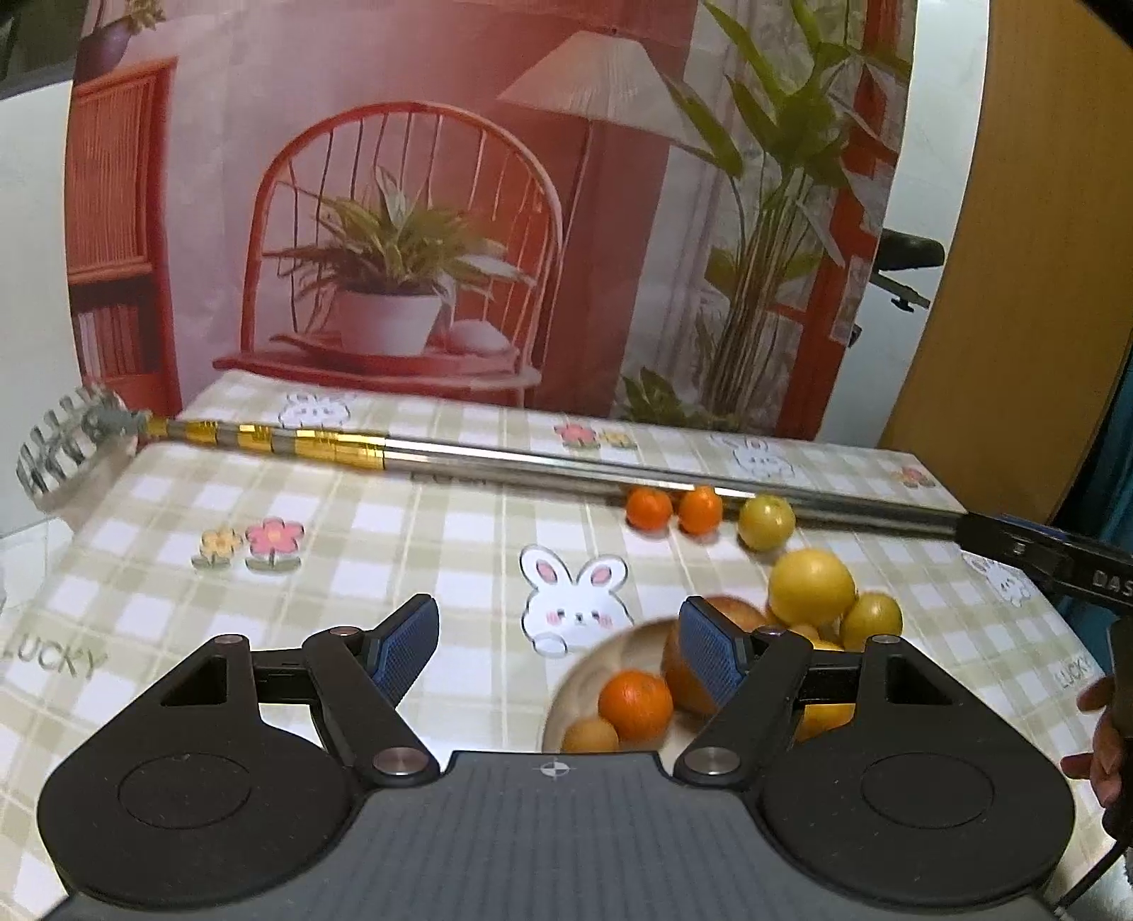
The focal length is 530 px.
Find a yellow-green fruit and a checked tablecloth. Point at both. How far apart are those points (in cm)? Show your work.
Yellow-green fruit: pixel (766, 521), depth ≈ 36.8 cm
Checked tablecloth: pixel (355, 561), depth ≈ 30.7 cm
Difference in the image plane ≈ 28.1 cm
Depth difference = 36.8 - 30.7 = 6.1 cm
Distance = √(difference in the image plane² + depth difference²) = √(28.1² + 6.1²) = 28.8 cm
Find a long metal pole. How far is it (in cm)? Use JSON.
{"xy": [566, 472], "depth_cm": 39.6}
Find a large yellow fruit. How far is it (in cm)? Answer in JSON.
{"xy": [810, 586], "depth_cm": 29.6}
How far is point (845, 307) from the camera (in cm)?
69.7
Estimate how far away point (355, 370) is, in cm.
64.4
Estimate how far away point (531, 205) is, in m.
0.567
